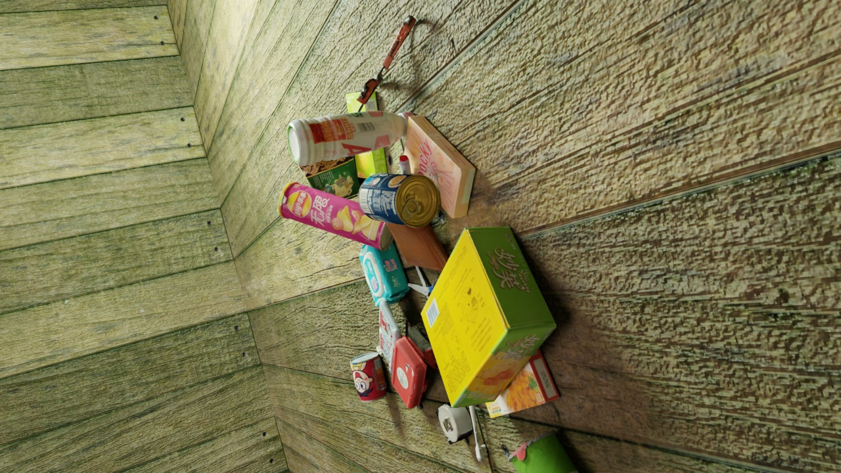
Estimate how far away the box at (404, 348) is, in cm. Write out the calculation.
Edge pixels: (389, 306), (406, 406)
Physical size ~ 19.0 cm
Apparent size = sqrt((406 - 389)**2 + (406 - 306)**2) = 101 px
Focal length ~ 600 px
Distance from the camera = focal length * physical size / apparent size = 600 * 19.0 / 101 = 112.9 cm
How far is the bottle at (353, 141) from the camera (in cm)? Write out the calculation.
Edge pixels: (288, 145), (407, 121)
Physical size ~ 18.2 cm
Apparent size = sqrt((407 - 288)**2 + (145 - 121)**2) = 121 px
Distance from the camera = focal length * physical size / apparent size = 600 * 18.2 / 121 = 90.2 cm
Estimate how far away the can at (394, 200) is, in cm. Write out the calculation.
Edge pixels: (359, 199), (440, 202)
Physical size ~ 12.1 cm
Apparent size = sqrt((440 - 359)**2 + (202 - 199)**2) = 81 px
Distance from the camera = focal length * physical size / apparent size = 600 * 12.1 / 81 = 89.6 cm
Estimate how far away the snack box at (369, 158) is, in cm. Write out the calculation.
Edge pixels: (359, 92), (373, 174)
Physical size ~ 15.1 cm
Apparent size = sqrt((373 - 359)**2 + (174 - 92)**2) = 83 px
Distance from the camera = focal length * physical size / apparent size = 600 * 15.1 / 83 = 109.2 cm
